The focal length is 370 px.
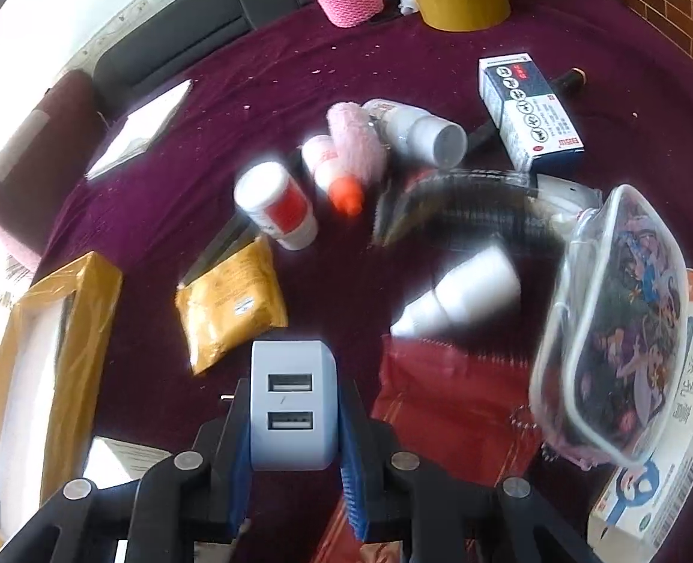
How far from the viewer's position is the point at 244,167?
31.2 cm

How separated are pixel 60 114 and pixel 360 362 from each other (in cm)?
178.3

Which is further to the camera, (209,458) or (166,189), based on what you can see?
(166,189)

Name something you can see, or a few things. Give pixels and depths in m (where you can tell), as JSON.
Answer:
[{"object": "yellow packet", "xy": [232, 304], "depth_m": 0.204}, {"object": "pale blue USB charger", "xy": [292, 406], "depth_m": 0.095}, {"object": "pink plush", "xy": [354, 145], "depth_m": 0.211}, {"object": "clear pouch", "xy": [612, 325]}, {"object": "blue-white box", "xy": [528, 112], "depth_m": 0.170}, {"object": "red packet", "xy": [438, 427], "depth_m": 0.136}]

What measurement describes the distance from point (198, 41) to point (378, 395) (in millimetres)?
1529

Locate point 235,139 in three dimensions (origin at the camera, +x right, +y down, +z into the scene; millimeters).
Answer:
(-109, -147, 347)

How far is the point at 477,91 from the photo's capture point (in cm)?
24.9

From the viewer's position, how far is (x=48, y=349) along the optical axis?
31.2cm

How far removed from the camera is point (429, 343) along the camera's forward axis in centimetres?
15.8

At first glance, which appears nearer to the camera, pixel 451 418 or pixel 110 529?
pixel 110 529

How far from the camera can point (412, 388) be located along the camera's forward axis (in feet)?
0.497

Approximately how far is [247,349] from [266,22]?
4.351ft

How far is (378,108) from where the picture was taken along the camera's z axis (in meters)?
0.225

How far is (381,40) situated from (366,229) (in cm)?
26.7

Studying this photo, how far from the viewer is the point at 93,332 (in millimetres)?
260

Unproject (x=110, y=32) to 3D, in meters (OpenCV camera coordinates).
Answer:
(-1.055, -1.220, 1.189)

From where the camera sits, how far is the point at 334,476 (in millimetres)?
157

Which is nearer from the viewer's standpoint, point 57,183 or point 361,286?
point 361,286
